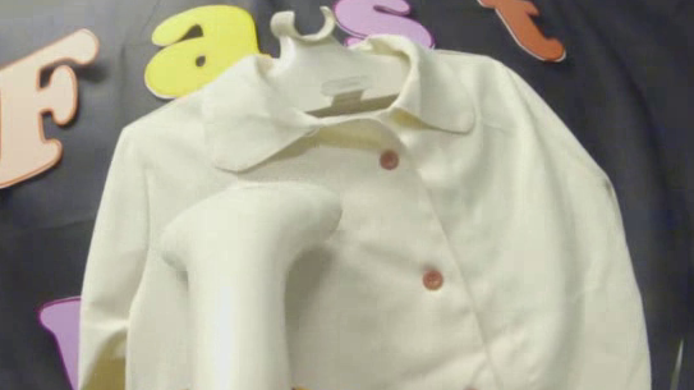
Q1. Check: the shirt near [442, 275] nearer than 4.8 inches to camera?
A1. No

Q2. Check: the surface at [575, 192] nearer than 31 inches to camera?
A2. Yes

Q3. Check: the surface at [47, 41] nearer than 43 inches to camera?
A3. Yes

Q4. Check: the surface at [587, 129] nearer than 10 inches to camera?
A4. No

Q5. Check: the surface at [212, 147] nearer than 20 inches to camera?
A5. Yes

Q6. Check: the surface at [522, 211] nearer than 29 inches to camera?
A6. Yes

